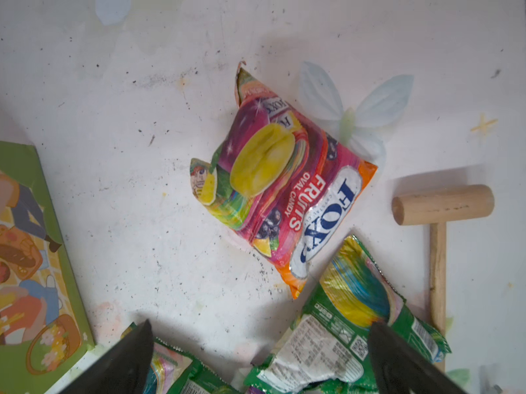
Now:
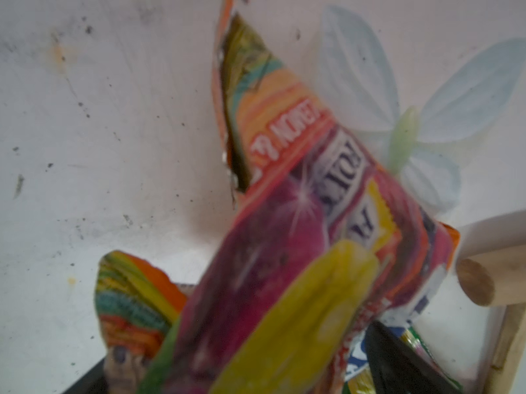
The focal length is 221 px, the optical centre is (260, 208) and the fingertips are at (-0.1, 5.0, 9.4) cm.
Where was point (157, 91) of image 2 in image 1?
[221, 98]
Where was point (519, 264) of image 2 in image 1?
[420, 195]
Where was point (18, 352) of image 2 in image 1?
[126, 236]
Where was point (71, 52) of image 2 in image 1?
[187, 81]
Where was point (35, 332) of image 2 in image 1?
[139, 224]
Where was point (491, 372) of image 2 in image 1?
[430, 294]
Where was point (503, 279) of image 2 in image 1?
[408, 202]
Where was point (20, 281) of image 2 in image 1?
[139, 191]
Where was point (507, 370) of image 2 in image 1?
[438, 287]
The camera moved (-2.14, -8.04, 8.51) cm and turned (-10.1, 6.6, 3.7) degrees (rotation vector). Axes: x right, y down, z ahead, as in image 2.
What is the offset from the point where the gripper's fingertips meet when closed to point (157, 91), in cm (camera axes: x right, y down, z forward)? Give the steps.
Same point in image 1: (221, 98)
Lens distortion: small, but non-square pixels can throw off triangulation
Depth by eye ~ 9.8 cm
Right of the camera ~ -4.6 cm
Down from the camera ~ -4.9 cm
Offset = (right, down, depth) - fingertips = (-4.6, -4.9, 9.8) - (-0.1, 5.0, 9.4) = (-4.5, -9.9, 0.4) cm
Would the fingertips close on that exact spot? no
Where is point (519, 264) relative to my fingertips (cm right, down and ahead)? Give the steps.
Same point in image 1: (420, 195)
Lens distortion: small
Corrected for the turn = (420, 195) rotated by (10.1, -6.6, -3.7) degrees = (386, 148)
Parallax in x = 386 - 519 = -133 px
Pixels from centre = 386 - 260 = 126 px
Depth = (focal length * move right - pixels from centre * move ahead) / parallax = (221 * (-2.14) - 126 * 8.51) / (-133) = (-472.94 - 1072.26) / (-133) = -1545.2 / (-133) = 11.6 cm
Right of the camera ~ 13.6 cm
Down from the camera ~ 2.7 cm
Offset = (right, down, depth) - fingertips = (13.6, 2.7, 11.6) - (-0.1, 5.0, 9.4) = (13.7, -2.3, 2.2) cm
Would the fingertips close on that exact spot? no
